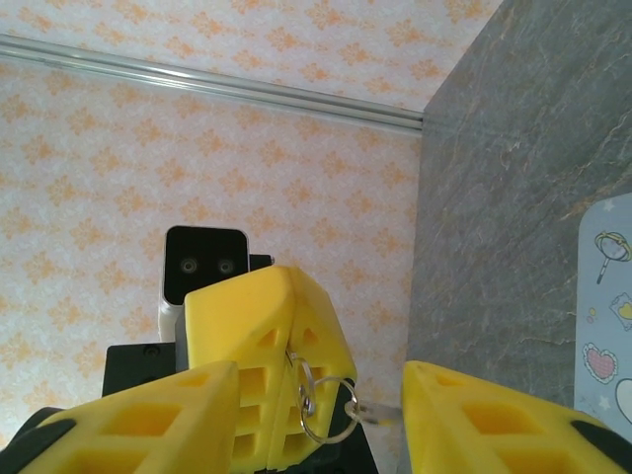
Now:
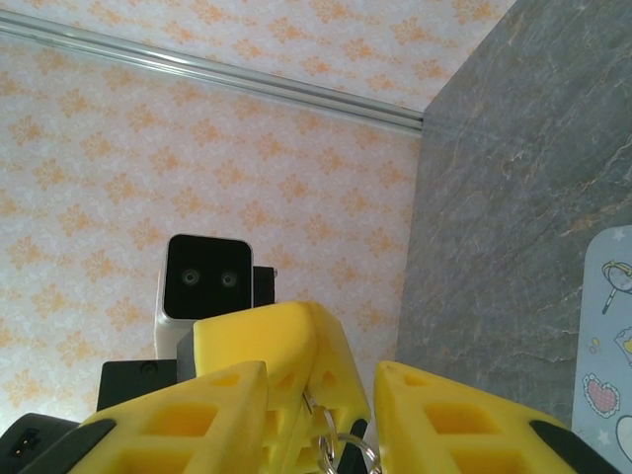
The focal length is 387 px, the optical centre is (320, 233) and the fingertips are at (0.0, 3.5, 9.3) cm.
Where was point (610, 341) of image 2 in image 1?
[606, 309]
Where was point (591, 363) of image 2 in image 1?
[589, 333]
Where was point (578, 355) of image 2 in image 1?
[576, 326]
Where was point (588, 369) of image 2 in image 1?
[586, 339]
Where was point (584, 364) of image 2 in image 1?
[582, 335]
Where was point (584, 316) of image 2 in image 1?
[580, 288]
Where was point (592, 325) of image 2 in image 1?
[588, 296]
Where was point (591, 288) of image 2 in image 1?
[585, 261]
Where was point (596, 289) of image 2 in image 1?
[591, 261]
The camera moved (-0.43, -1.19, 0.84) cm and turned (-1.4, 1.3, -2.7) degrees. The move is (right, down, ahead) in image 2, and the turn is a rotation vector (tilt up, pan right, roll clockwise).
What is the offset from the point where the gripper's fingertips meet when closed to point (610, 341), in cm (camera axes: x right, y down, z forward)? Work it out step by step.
Same point in image 1: (606, 309)
Lens distortion: small
With the camera's turn undone = (606, 309) rotated by (1.4, -1.3, 2.7) degrees = (588, 311)
Parallax in y = 311 − 341 = -30 px
Pixels from centre = 311 − 233 = 78 px
Depth = (focal length × move down − pixels from centre × move ahead) ÷ parallax = (387 × (-1.19) − 78 × 0.84) ÷ (-30) = (-460.53 − 65.52) ÷ (-30) = -526.05 ÷ (-30) = 17.5 cm
Right of the camera ≈ 13.3 cm
Down from the camera ≈ 4.9 cm
From the fingertips = (right, down, depth) − fingertips = (13.3, 4.9, 17.5) − (0.0, 3.5, 9.3) = (13.3, 1.4, 8.2) cm
Is that point where the fingertips would close? no
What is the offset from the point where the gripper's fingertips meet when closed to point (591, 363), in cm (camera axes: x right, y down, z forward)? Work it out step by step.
Same point in image 1: (589, 333)
Lens distortion: small
With the camera's turn undone = (589, 333) rotated by (1.4, -1.3, 2.7) degrees = (570, 334)
Parallax in y = 334 − 363 = -29 px
Pixels from centre = 334 − 233 = 101 px
Depth = (focal length × move down − pixels from centre × move ahead) ÷ parallax = (387 × (-1.19) − 101 × 0.84) ÷ (-29) = (-460.53 − 84.84) ÷ (-29) = -545.37 ÷ (-29) = 18.8 cm
Right of the camera ≈ 13.3 cm
Down from the camera ≈ 6.4 cm
From the fingertips = (right, down, depth) − fingertips = (13.3, 6.4, 18.8) − (0.0, 3.5, 9.3) = (13.3, 2.9, 9.5) cm
Is that point where the fingertips would close? no
